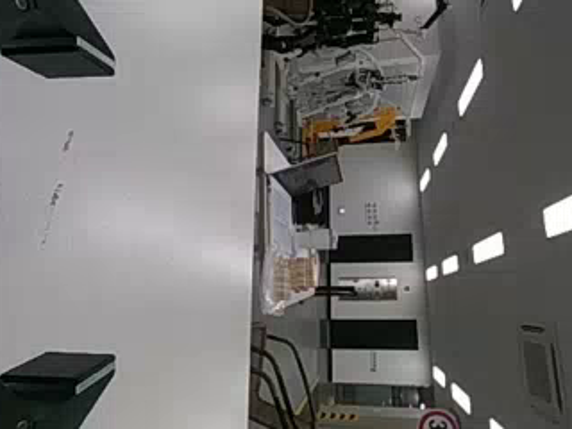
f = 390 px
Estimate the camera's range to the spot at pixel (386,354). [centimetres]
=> Maybe 965.8 centimetres.
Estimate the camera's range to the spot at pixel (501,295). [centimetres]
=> Maybe 479.0 centimetres.
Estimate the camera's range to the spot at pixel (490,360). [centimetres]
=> Maybe 525.1 centimetres.
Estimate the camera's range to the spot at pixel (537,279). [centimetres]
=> Maybe 378.4 centimetres.
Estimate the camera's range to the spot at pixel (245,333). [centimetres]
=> Maybe 63.4 centimetres.
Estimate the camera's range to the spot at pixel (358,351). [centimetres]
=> Maybe 983.0 centimetres.
